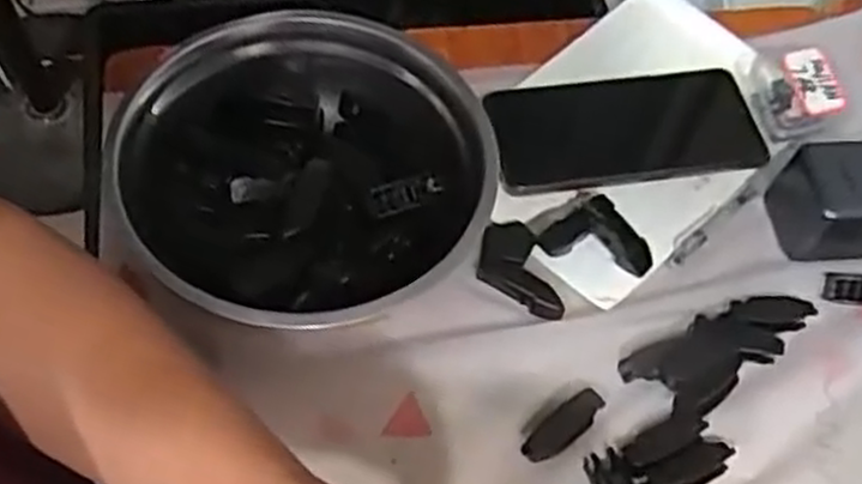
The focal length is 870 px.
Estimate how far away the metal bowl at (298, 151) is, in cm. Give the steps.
Endpoints: (101, 176), (497, 176)
True span ≈ 22.4 cm
Span in the image = 497 − 101 = 396 px
Depth = focal length × true span ÷ span in the image = 870 × 22.4 ÷ 396 = 49.2 cm
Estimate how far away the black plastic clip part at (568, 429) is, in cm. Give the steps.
Endpoints: (524, 456), (600, 395)
True span ≈ 5.1 cm
Span in the image = √((600 − 524)² + (456 − 395)²) = 97 px
Depth = focal length × true span ÷ span in the image = 870 × 5.1 ÷ 97 = 45.7 cm
